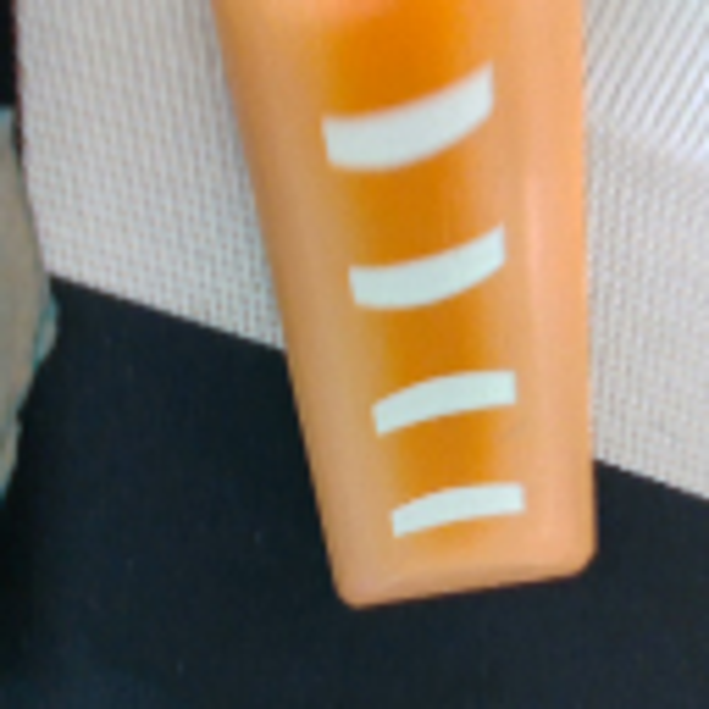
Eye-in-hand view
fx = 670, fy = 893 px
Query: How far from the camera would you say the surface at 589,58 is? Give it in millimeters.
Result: About 117 millimeters.
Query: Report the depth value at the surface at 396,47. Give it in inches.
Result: About 3.8 inches.
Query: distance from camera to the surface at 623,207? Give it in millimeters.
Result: About 126 millimeters.
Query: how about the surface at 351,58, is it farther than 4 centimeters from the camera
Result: Yes.
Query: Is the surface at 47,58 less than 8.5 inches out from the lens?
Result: Yes.
